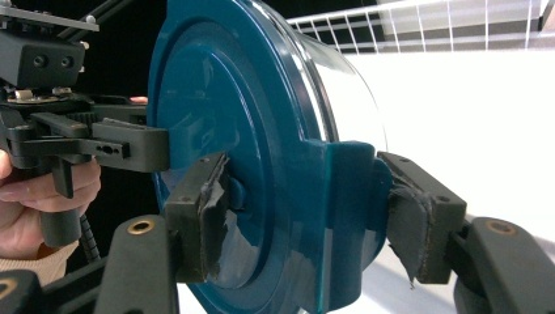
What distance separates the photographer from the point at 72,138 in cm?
14.8

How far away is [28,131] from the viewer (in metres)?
0.142

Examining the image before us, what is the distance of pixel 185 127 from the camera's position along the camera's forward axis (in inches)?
5.45

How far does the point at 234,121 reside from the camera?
92 mm

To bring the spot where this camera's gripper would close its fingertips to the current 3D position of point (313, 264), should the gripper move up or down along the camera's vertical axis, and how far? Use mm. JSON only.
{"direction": "down", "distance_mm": 21}

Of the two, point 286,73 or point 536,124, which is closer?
point 286,73

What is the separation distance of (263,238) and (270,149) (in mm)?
27

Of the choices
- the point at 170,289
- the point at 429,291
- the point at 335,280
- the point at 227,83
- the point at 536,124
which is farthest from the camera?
the point at 536,124

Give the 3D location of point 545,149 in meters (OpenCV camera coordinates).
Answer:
(0.320, -0.008, 0.337)

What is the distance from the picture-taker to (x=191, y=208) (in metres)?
0.065

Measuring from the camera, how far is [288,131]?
0.242 ft

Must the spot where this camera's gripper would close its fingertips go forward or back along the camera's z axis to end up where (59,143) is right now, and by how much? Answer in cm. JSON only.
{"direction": "forward", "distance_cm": 3.4}

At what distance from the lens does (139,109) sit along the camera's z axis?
20.7 centimetres

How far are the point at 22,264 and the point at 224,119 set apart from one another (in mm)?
262

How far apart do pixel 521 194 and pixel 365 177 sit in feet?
1.185

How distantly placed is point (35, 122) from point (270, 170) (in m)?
0.155

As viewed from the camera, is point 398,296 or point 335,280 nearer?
point 335,280

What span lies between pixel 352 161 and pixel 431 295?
0.322 metres

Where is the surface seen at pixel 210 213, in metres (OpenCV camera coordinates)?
(-0.016, 0.014, 0.069)

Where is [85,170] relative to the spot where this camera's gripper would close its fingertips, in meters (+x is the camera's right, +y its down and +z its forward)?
(-0.149, 0.004, 0.094)

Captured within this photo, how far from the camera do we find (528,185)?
1.068 ft

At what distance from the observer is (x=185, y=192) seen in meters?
0.070

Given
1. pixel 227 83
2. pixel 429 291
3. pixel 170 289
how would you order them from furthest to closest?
pixel 429 291, pixel 227 83, pixel 170 289

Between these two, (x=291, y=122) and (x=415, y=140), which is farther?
(x=415, y=140)

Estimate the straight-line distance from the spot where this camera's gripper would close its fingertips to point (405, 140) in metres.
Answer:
0.374

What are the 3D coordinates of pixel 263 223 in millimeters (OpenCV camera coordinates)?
(-4, 20, 84)

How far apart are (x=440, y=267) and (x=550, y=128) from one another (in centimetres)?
40.5
